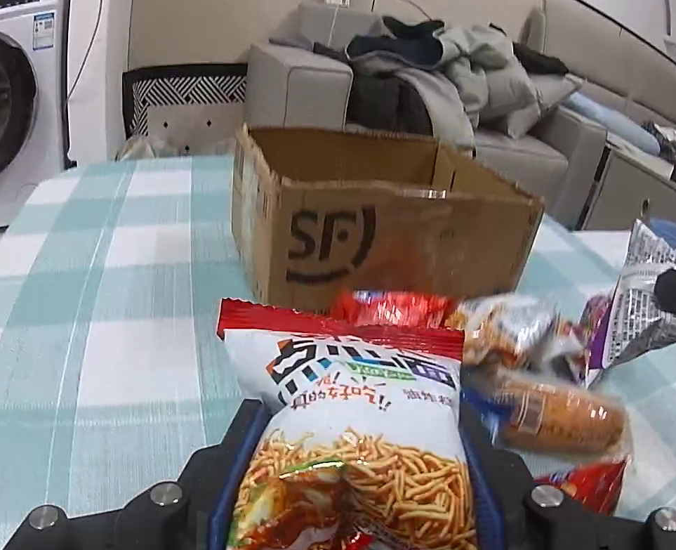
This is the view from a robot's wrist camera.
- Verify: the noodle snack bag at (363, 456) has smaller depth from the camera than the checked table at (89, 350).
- yes
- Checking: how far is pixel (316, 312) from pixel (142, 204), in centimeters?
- Around 33.7 centimeters.
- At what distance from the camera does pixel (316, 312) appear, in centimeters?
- Approximately 34.8 centimeters.
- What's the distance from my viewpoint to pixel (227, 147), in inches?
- Depth: 90.2 inches.
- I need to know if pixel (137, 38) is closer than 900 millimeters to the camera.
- no
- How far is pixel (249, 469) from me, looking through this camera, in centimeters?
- Pixel (249, 469) sits about 8.8 centimeters away.
